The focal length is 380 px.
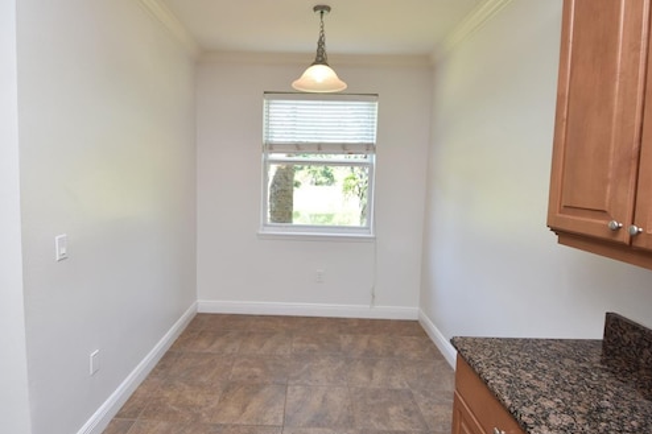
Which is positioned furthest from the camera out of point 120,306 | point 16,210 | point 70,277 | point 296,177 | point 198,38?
point 296,177

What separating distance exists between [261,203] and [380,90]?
1675 mm

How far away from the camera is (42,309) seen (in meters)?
1.62

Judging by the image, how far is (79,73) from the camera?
6.05 feet

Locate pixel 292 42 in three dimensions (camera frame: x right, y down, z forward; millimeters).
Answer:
(-308, -1558, 3425)

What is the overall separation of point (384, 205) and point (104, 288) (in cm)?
271

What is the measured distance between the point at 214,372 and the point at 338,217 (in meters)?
1.97

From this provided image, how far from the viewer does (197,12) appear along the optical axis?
9.24 ft

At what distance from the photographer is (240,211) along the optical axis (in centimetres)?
399

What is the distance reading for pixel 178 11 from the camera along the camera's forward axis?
9.18 ft

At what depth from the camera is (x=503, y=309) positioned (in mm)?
2436

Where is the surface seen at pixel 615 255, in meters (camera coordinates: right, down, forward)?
(0.87, 0.12, 1.21)

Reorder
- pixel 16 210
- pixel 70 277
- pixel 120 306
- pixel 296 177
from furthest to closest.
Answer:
1. pixel 296 177
2. pixel 120 306
3. pixel 70 277
4. pixel 16 210

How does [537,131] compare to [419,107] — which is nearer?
[537,131]

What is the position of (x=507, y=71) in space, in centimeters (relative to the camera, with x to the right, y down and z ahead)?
(111, -90, 244)

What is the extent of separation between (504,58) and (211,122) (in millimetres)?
2692

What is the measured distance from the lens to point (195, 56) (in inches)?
144

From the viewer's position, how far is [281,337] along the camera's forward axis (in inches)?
141

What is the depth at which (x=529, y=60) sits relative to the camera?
7.20ft

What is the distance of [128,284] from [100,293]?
0.34 m

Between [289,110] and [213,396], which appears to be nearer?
[213,396]

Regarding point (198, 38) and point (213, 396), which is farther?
point (198, 38)

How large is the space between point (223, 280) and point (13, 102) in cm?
287
